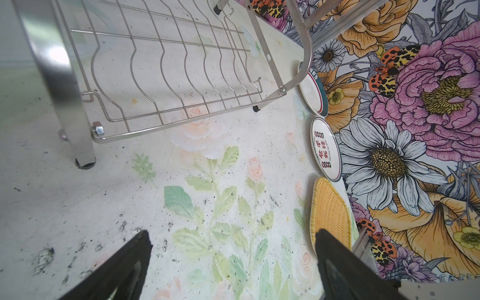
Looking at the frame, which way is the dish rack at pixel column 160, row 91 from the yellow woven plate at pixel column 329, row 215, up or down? up
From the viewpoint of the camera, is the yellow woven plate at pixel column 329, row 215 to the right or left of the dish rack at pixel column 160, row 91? right
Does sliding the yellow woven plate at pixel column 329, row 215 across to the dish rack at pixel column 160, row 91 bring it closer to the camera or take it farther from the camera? closer
